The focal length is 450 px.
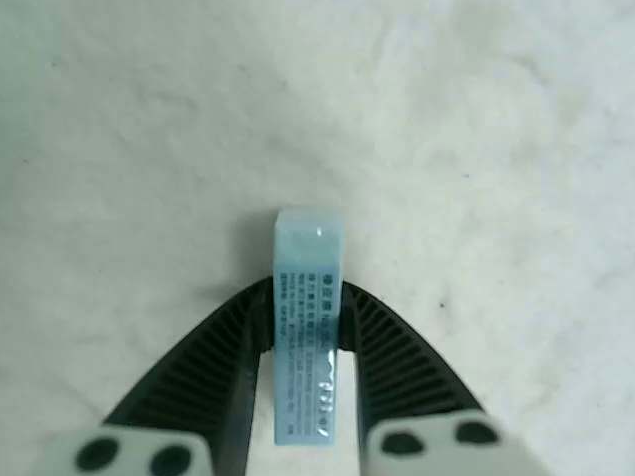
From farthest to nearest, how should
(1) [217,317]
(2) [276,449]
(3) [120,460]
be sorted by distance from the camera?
(2) [276,449], (1) [217,317], (3) [120,460]

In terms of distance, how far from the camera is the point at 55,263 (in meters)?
0.13

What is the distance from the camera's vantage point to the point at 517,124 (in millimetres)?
117

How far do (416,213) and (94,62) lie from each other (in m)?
0.09

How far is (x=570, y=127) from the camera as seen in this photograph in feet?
0.39

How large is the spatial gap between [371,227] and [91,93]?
81mm

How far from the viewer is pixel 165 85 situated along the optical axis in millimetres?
118

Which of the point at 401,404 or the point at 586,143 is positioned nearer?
the point at 401,404

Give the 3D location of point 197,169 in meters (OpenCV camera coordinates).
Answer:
(-0.032, -0.018, 0.122)

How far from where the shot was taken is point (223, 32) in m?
0.11

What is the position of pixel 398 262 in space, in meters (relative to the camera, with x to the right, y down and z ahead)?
(0.023, 0.007, 0.126)

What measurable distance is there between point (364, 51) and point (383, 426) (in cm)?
8.7

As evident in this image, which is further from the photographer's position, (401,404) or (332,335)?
(332,335)

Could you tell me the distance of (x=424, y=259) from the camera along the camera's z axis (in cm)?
12.5

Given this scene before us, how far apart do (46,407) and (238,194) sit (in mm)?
86

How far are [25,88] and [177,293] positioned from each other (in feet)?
0.22

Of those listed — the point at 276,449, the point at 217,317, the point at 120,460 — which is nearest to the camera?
the point at 120,460

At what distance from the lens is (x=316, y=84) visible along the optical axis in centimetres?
11.5

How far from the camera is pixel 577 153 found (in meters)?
0.12

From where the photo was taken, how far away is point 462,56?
113mm

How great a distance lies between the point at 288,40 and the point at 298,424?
0.334 feet

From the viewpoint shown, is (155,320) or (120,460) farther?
(155,320)

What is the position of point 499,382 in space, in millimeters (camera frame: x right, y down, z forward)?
(55, 43, 135)
